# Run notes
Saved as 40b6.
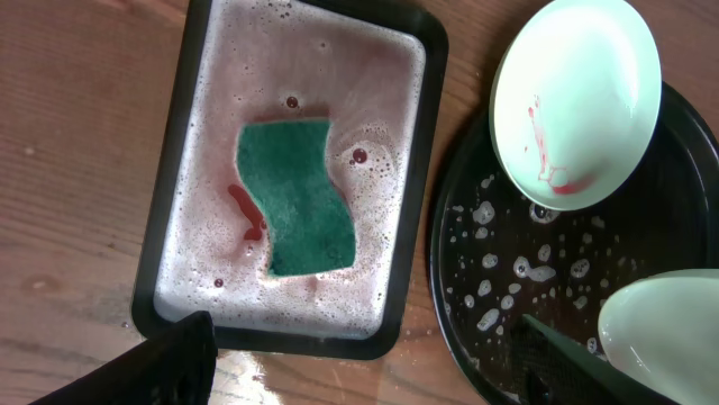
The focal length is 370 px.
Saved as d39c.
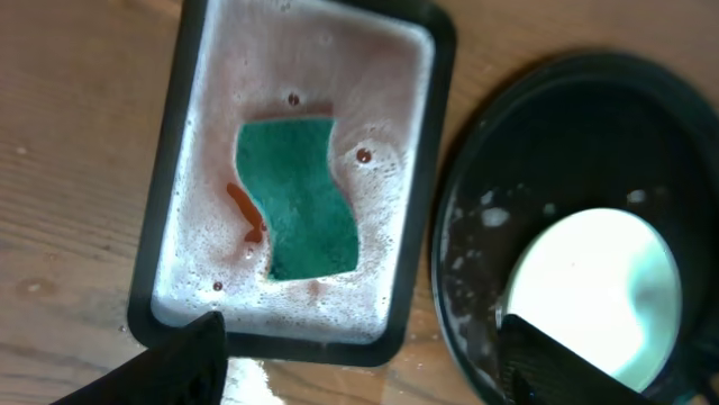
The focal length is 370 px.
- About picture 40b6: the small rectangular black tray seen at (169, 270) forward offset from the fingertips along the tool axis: 14.6 cm
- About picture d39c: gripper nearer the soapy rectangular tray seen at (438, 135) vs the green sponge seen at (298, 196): the green sponge
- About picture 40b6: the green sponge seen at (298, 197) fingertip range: 18.3 cm
